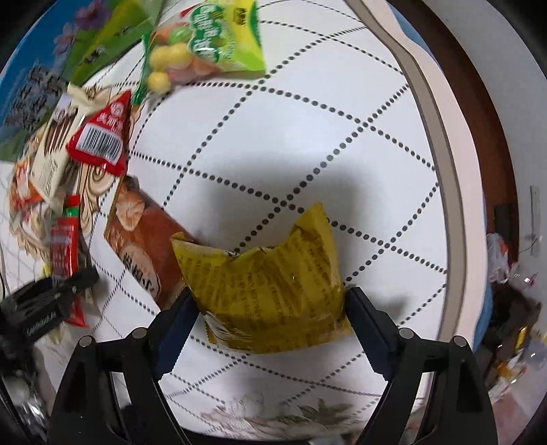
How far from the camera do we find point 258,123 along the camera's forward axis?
102 millimetres

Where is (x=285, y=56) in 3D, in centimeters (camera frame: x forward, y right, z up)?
(9.0, 0.8, 10.0)

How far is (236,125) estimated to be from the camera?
10.4cm

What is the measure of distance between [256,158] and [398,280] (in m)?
0.106

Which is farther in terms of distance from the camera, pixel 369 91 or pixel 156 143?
pixel 156 143

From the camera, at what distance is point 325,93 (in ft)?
0.306

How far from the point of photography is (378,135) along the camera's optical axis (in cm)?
9.4

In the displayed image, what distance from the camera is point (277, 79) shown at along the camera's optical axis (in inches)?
3.76

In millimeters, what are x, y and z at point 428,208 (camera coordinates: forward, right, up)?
(96, 89, 13)

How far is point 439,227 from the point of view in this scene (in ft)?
0.315

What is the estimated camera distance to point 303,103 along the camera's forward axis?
0.097 meters

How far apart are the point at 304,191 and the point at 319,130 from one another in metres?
0.033

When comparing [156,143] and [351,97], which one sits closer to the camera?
[351,97]

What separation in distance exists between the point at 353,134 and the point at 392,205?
4.3 cm

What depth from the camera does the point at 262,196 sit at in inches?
4.30

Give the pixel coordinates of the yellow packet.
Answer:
[269, 277]

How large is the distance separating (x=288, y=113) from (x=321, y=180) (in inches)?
1.56
